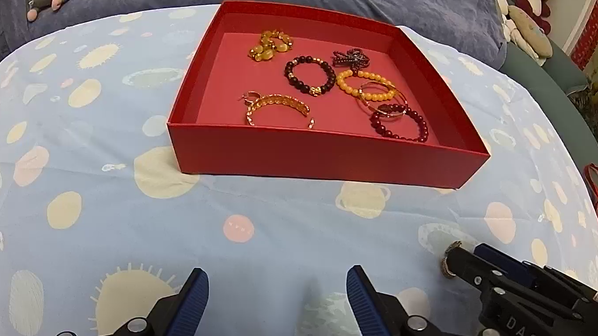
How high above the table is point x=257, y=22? 1.9 cm
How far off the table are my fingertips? 2.9 cm
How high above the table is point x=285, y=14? 3.4 cm
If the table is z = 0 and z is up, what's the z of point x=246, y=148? 3.1 cm
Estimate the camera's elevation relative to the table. 15.9 cm
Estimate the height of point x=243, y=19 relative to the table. 2.2 cm
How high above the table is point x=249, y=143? 3.6 cm
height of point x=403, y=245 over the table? 0.0 cm
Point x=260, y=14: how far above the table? 3.1 cm
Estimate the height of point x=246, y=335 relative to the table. 0.0 cm
